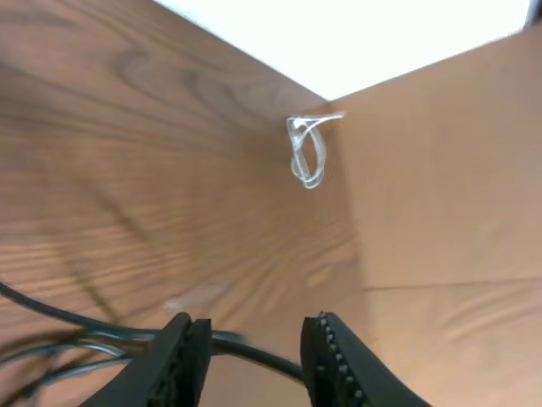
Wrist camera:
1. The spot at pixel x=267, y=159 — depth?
It's 0.518 metres away.
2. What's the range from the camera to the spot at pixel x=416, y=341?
It's about 0.739 metres away.
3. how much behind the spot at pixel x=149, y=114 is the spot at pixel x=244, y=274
by 0.082 metres
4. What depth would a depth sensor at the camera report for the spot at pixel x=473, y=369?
Roughly 0.689 metres.
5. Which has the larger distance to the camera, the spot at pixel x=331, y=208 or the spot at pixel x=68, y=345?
The spot at pixel x=331, y=208 lies farther out.
